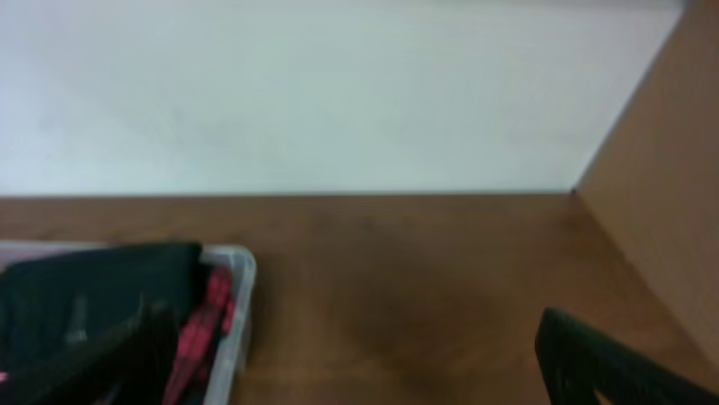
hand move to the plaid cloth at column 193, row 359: 6 in left, 8 in down, 7 in forward.
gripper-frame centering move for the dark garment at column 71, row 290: 11 in left, 6 in down.
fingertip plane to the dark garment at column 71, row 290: 8 in.
